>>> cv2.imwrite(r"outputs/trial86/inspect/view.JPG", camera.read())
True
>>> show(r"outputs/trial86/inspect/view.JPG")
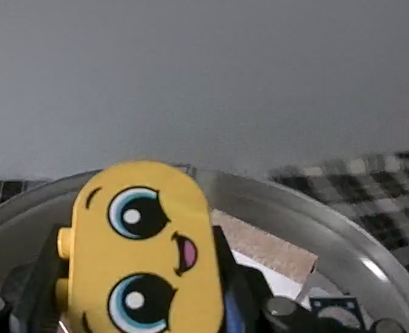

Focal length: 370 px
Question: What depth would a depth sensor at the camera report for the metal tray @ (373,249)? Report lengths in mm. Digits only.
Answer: 218

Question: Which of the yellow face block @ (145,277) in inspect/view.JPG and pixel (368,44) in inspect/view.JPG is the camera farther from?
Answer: pixel (368,44) in inspect/view.JPG

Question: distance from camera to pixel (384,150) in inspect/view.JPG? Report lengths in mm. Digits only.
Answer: 457

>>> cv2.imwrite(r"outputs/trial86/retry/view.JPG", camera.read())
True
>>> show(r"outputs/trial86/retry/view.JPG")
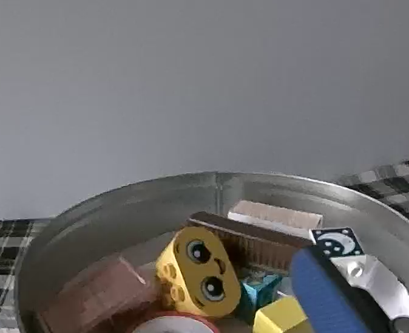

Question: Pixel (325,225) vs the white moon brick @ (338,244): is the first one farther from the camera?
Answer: Yes

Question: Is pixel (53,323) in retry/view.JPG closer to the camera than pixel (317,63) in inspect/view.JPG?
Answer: Yes

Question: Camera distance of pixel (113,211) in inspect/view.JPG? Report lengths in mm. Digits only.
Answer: 98

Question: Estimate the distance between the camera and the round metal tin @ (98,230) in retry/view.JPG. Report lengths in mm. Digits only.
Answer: 290

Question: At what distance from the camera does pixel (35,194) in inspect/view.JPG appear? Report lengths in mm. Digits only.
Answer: 201

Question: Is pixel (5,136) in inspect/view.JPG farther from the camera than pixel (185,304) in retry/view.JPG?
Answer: Yes

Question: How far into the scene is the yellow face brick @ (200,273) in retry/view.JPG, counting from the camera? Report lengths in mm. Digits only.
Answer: 221

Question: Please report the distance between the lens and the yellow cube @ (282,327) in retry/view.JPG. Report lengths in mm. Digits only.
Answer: 192

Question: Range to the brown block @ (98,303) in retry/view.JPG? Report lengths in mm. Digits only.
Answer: 211

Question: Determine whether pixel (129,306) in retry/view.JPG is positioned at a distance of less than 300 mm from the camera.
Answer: Yes

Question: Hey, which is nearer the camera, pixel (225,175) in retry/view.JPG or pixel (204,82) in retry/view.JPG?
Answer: pixel (225,175) in retry/view.JPG

